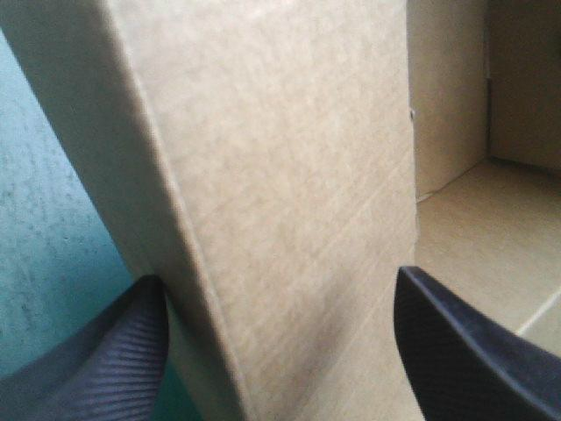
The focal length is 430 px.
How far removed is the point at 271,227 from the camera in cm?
10.7

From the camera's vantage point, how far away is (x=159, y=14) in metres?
0.074

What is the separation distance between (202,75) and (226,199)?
0.026 meters

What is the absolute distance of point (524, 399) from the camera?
0.201ft

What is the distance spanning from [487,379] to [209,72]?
2.86 inches

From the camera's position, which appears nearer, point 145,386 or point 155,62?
point 155,62

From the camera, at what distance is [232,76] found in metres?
0.089

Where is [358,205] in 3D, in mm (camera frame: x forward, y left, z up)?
(141, -27, -5)

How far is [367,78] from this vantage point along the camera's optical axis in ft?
0.435

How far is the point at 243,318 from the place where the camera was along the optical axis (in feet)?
0.343

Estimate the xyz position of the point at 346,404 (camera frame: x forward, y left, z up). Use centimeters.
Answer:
(15.8, -2.5, -7.8)

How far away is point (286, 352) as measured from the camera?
121 mm

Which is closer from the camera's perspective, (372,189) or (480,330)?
(480,330)

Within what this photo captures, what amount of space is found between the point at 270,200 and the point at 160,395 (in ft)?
0.803

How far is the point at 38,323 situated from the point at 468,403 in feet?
0.910

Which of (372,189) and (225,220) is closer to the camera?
(225,220)

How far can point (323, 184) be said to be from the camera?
12.2cm
